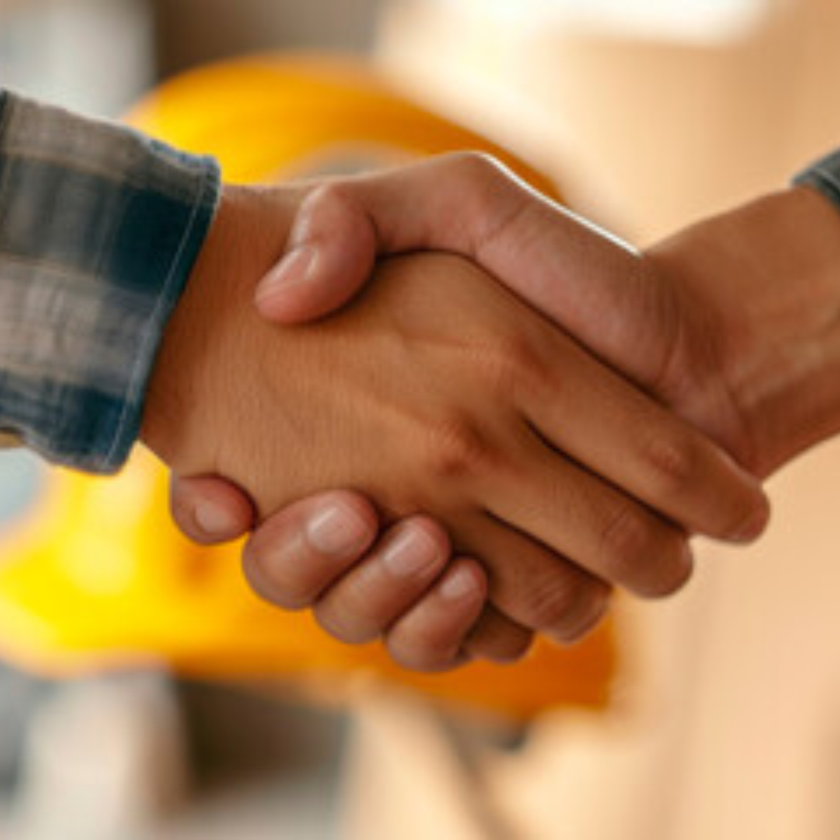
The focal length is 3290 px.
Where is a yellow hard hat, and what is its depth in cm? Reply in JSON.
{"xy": [124, 519], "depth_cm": 130.2}
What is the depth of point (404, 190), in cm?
97.9
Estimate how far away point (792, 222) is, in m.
1.00
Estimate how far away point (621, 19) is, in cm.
174.3
